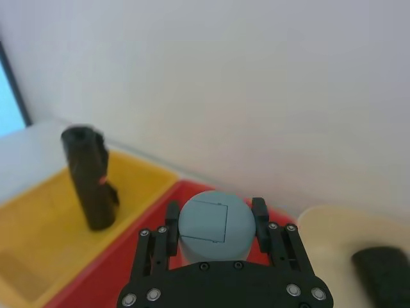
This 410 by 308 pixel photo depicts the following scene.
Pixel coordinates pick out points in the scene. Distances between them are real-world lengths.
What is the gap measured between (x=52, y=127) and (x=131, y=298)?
72.5 centimetres

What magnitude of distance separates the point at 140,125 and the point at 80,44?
20.8 centimetres

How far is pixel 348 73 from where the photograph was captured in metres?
0.288

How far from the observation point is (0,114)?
793 millimetres

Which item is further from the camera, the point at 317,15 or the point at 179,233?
the point at 317,15

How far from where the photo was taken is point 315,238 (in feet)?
1.163

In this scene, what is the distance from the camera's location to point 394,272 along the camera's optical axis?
302 millimetres

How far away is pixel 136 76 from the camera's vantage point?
1.575ft

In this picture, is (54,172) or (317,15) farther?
(54,172)

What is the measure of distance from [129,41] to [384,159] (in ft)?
1.445

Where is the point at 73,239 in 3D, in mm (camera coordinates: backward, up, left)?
(-375, -129, 200)

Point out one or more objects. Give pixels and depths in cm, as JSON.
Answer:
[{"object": "grey-blue-capped jar", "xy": [207, 224], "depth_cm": 14.9}]

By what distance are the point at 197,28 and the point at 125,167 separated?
0.254 metres

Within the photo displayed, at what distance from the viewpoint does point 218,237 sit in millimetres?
145

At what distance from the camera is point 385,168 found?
316 mm

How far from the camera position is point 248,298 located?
96 millimetres

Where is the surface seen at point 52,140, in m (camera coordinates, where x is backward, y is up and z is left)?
(-0.634, 0.035, 0.391)

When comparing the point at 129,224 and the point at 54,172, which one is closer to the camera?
the point at 129,224
